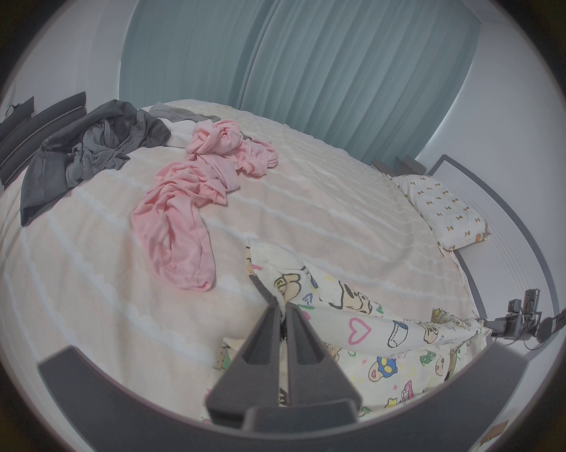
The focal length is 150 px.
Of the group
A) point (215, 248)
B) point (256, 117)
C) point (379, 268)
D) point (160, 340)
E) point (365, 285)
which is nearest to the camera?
point (160, 340)

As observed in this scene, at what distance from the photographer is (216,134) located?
0.228 meters

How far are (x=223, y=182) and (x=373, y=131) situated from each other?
1412 millimetres

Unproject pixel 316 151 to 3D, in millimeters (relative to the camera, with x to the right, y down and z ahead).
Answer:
(163, -358, 677)

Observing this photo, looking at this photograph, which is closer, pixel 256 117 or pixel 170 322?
pixel 170 322

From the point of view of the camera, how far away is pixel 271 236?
0.752ft

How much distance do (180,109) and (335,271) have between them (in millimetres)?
514

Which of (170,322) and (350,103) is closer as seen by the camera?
(170,322)

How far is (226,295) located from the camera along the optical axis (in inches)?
5.97

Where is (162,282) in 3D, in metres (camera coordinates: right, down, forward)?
(-0.131, 0.062, 0.135)

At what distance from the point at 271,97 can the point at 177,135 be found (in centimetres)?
107.4

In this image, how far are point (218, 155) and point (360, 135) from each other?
132.9 centimetres

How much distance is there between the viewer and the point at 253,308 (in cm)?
15.0

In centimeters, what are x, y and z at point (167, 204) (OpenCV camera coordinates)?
(-15.3, -2.8, 17.4)

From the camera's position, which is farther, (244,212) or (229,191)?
(229,191)

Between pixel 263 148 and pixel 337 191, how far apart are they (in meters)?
0.241

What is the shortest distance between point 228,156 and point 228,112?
2.313 feet

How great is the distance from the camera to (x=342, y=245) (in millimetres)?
269

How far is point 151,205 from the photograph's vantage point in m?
0.157

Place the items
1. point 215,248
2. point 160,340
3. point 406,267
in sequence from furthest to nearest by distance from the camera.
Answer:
point 406,267
point 215,248
point 160,340

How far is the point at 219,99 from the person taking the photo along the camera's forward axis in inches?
38.87

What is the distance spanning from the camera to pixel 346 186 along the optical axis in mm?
488

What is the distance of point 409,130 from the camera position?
100.0cm
